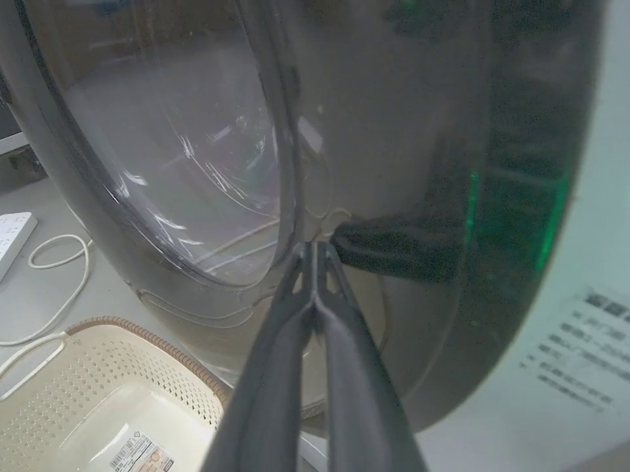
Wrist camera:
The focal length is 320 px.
Looking at this photo, what's the depth of pixel column 8, row 449? No need to be exact. -> 38 cm
From pixel column 136, row 363, how far is pixel column 613, row 29? No need to be exact. -> 61 cm
Give me the depth of pixel column 613, row 29. No need to be exact. -> 6 cm
Does the camera see pixel column 15, row 32 at a greater distance than pixel column 197, row 385? -> no
